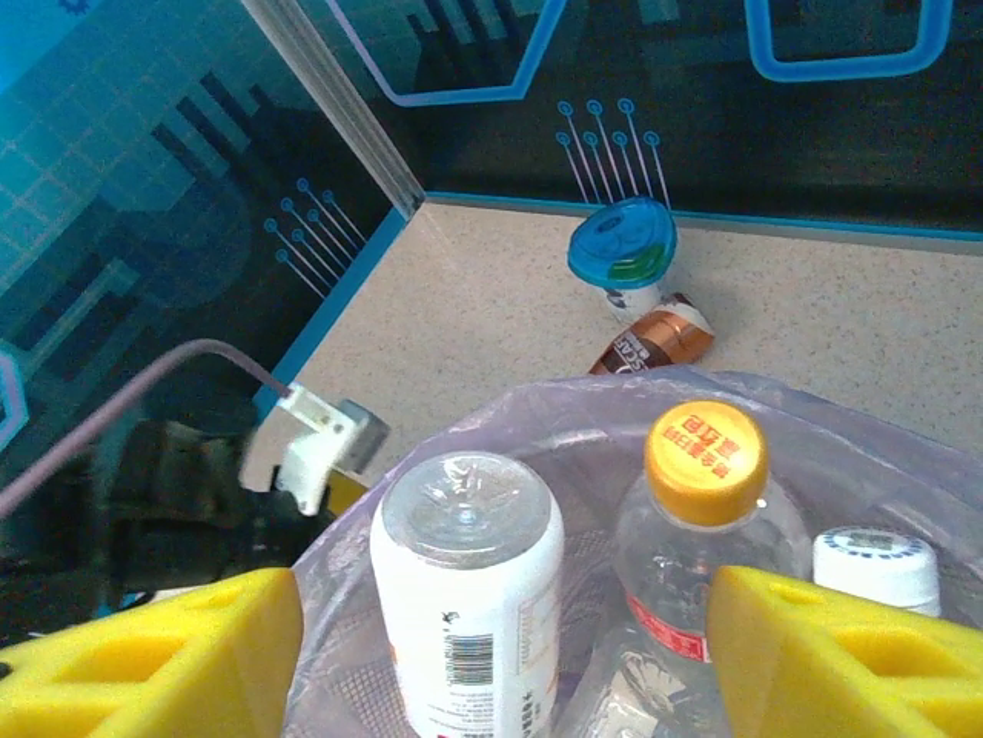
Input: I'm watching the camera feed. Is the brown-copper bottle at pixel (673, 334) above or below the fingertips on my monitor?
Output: In the image, the brown-copper bottle at pixel (673, 334) is above the fingertips.
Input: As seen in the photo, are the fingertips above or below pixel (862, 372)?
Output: In the photo, the fingertips are below pixel (862, 372).
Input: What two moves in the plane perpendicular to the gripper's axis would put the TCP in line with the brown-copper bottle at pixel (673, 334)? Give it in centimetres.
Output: The gripper should go 14.9 centimetres to the right and 12.3 centimetres down.
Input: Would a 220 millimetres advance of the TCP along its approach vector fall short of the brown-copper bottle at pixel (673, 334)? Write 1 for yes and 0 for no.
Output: 1
